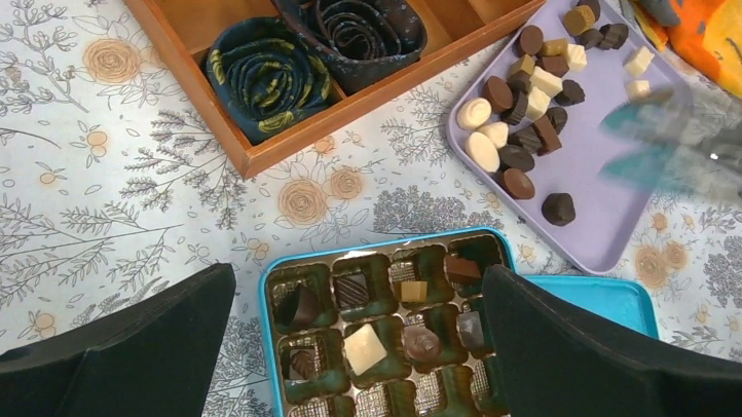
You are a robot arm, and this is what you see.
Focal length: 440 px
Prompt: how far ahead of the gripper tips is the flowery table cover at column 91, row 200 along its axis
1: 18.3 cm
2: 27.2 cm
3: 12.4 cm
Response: 3

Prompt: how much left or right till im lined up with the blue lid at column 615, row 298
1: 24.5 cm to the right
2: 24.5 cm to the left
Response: 1

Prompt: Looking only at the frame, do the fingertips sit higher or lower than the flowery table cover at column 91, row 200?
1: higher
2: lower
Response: 2

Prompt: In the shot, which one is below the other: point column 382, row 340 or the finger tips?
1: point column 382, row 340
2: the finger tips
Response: 1

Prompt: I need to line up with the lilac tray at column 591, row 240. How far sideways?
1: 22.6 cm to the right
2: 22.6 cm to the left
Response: 1

